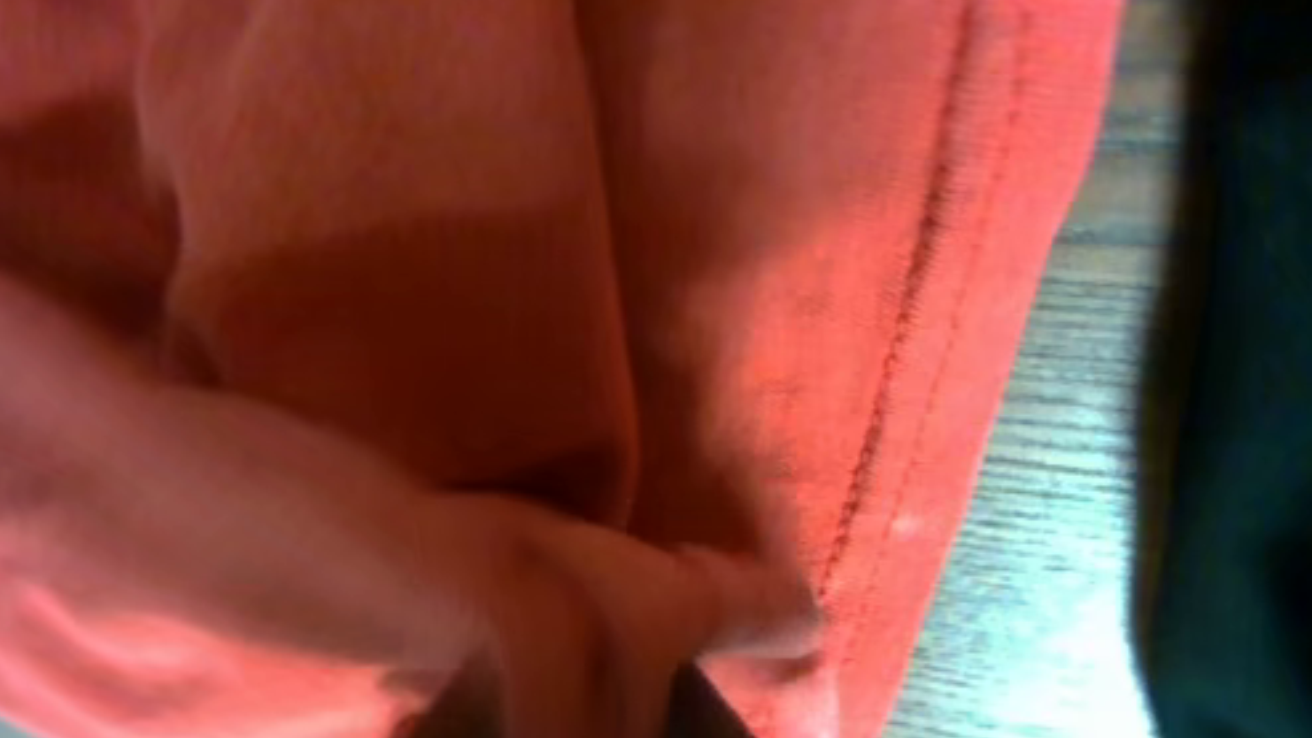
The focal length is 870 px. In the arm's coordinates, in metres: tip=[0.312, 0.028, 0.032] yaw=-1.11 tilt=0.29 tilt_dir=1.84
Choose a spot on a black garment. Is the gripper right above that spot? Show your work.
Black garment: pixel (1289, 651)
Going straight down, the gripper lands at: (639, 551)
Offset right in the picture ≈ 0.078 m
Offset up in the picture ≈ 0.002 m
Picture right, in the arm's axes = (cos(yaw), sin(yaw)) = (cos(-1.11), sin(-1.11)) = (0.445, -0.896)
Picture up, in the arm's axes = (-sin(yaw), cos(yaw)) = (0.896, 0.445)
Move = offset right * picture right + offset up * picture up = 0.078 * (0.445, -0.896) + 0.002 * (0.896, 0.445) = (0.037, -0.069) m
New position = tip + move = (0.312, 0.028) + (0.037, -0.069) = (0.349, -0.041) m
Distance to move = sqrt(0.037^2 + (-0.069)^2) = 0.078 m
Lined up (within 0.02 m)? 0.078 >= 0.02, so no
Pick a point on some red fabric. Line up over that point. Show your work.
Red fabric: pixel (309, 226)
Going straight down, the gripper lands at: (639, 551)
Offset right in the picture ≈ -0.048 m
Offset up in the picture ≈ 0.044 m
Picture right, in the arm's axes = (cos(yaw), sin(yaw)) = (cos(-1.11), sin(-1.11)) = (0.445, -0.896)
Picture up, in the arm's axes = (-sin(yaw), cos(yaw)) = (0.896, 0.445)
Move = offset right * picture right + offset up * picture up = -0.048 * (0.445, -0.896) + 0.044 * (0.896, 0.445) = (0.018, 0.063) m
New position = tip + move = (0.312, 0.028) + (0.018, 0.063) = (0.330, 0.091) m
Distance to move = sqrt(0.018^2 + 0.063^2) = 0.066 m
Lined up to begin with (within 0.02 m)? 0.066 >= 0.02, so no
